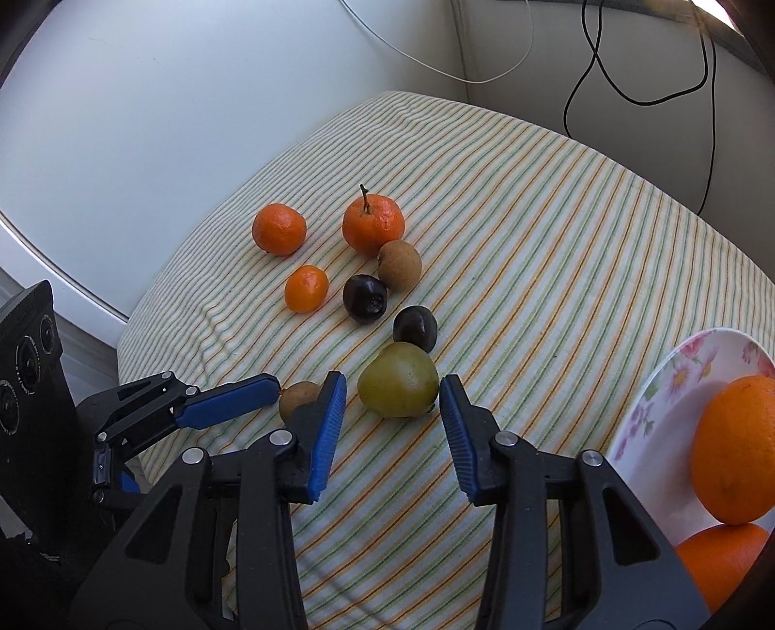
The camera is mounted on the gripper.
I'd like the distance from the camera to the small brown fruit at x=399, y=270.
~15.3 centimeters
Jaw opening for the small brown fruit at x=399, y=270?
~2.2 centimeters
Where along the depth axis is the striped cloth at x=566, y=272, counting from the camera?
~14.3 centimeters
